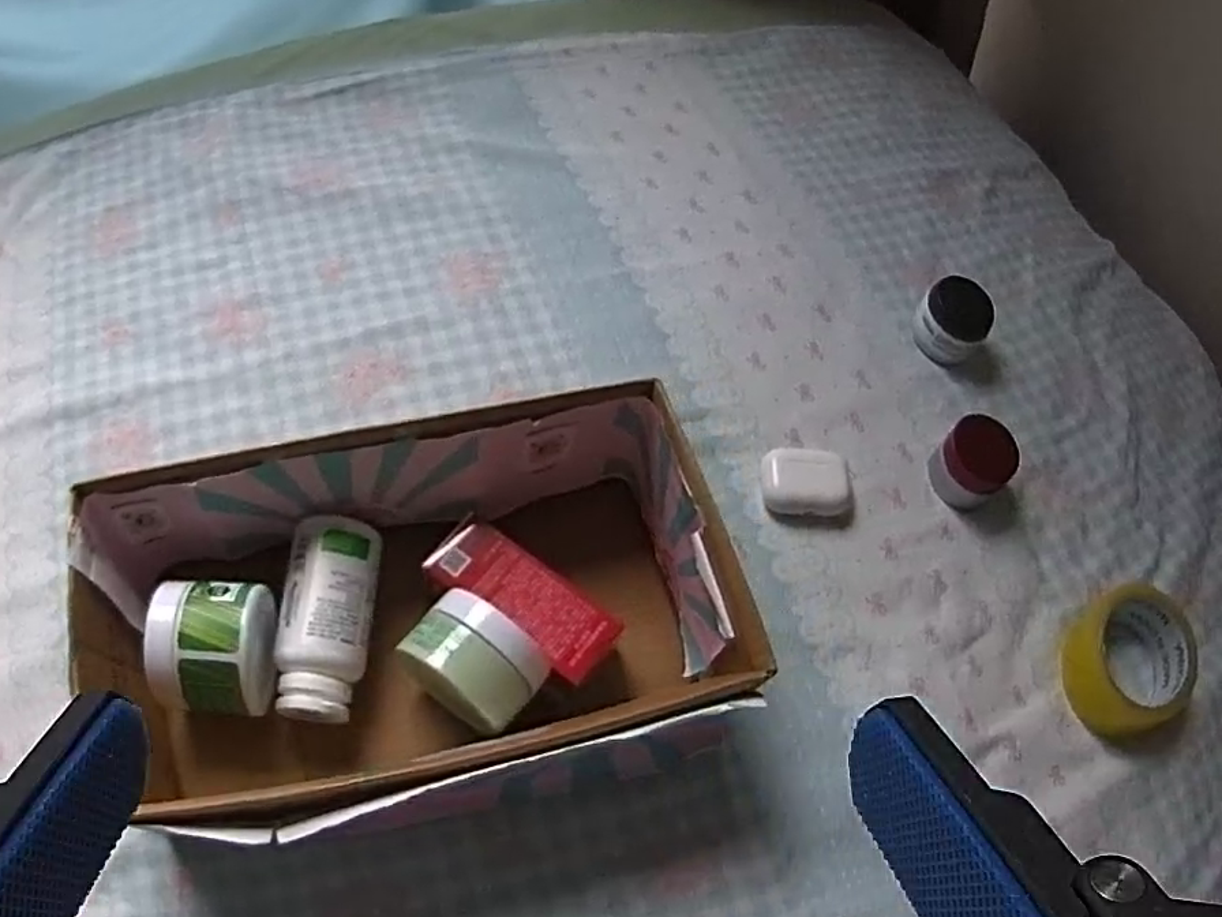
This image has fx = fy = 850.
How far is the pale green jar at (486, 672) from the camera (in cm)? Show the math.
Physical size ~ 6.8 cm
Opposite edges: (423, 617), (526, 707)
Size in pixels = sqrt((526 - 423)**2 + (707 - 617)**2) = 137 px
Distance = focal length * physical size / size in pixels = 850 * 6.8 / 137 = 42.2 cm
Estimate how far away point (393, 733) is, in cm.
43.8
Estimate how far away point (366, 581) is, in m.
0.448
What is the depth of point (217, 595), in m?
0.412
